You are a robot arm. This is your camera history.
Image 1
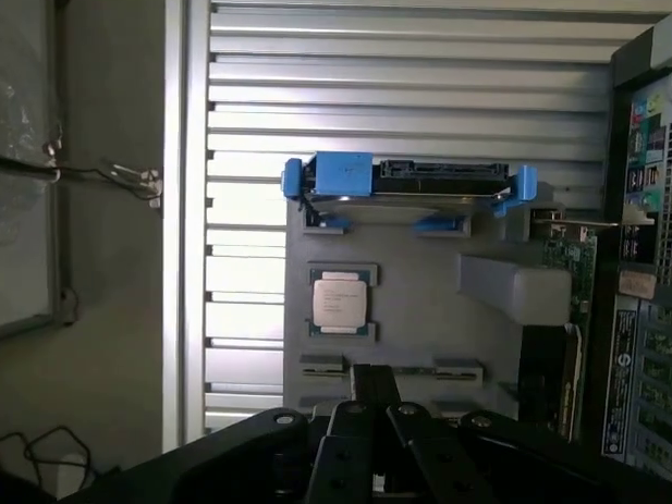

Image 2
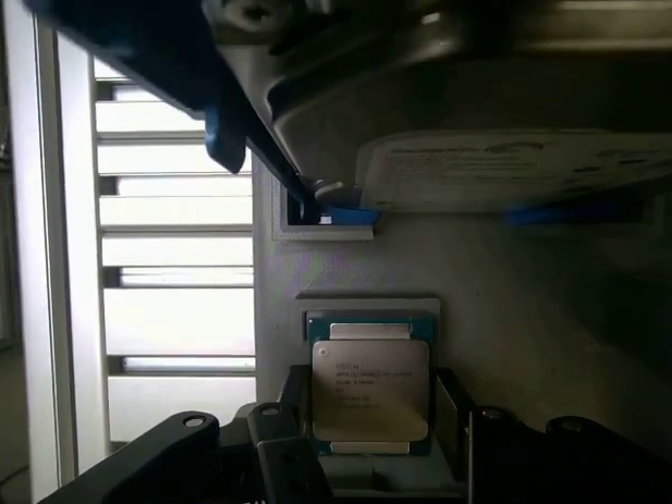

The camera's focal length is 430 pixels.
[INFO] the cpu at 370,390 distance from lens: 14.3 centimeters
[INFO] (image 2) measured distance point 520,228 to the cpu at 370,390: 9.1 centimeters
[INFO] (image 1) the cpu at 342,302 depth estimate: 34.2 centimeters
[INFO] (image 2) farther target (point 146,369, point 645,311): Point 146,369
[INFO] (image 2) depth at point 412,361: 14.3 centimeters
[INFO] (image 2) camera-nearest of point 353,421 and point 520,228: Point 353,421
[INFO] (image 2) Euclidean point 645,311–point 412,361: 8.7 centimeters
